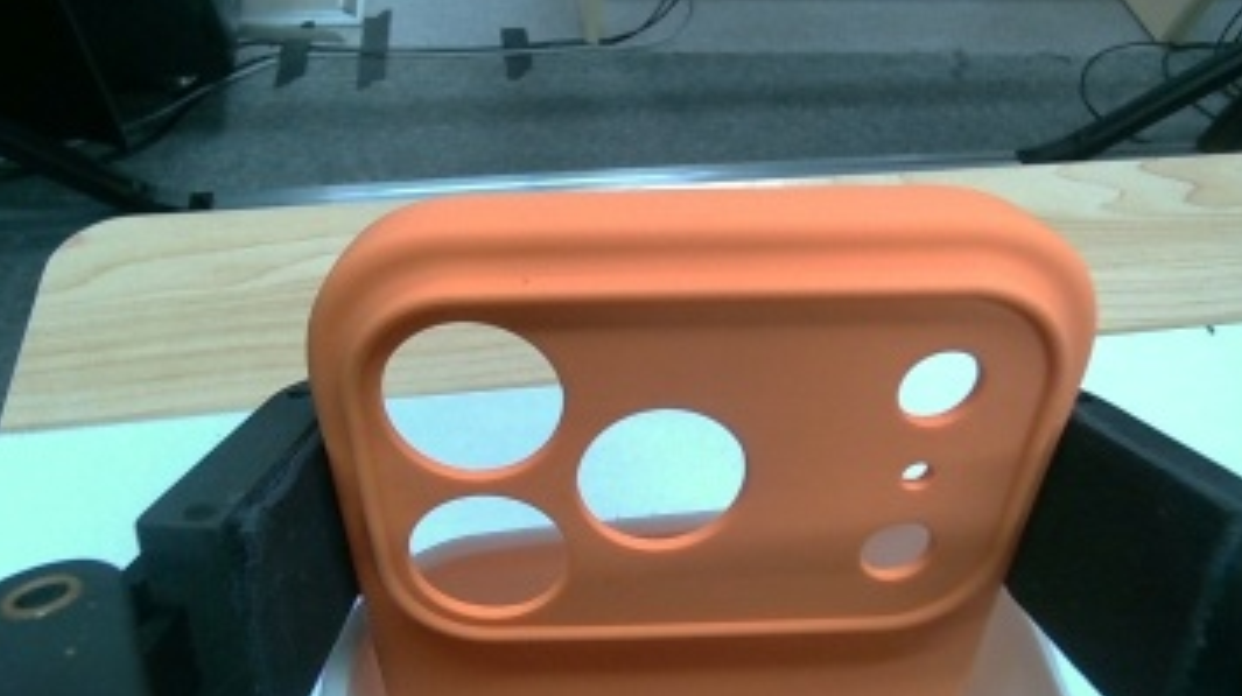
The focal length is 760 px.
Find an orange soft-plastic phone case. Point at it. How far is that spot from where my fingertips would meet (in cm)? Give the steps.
Where the fingertips would meet: pixel (662, 416), depth ≈ 11.2 cm
Orange soft-plastic phone case: pixel (722, 680), depth ≈ 8.3 cm
Ahead = object depth - fingertip depth = 8.3 - 11.2 = -2.9 cm
Right of the fingertips ≈ 0.4 cm
Down from the fingertips ≈ 2.9 cm
Distance = √(ahead² + right² + down²) = √((-2.9)² + 0.4² + 2.9²) = 4.1 cm
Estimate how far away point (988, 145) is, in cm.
134.1
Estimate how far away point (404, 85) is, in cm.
136.4
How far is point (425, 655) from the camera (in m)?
0.082
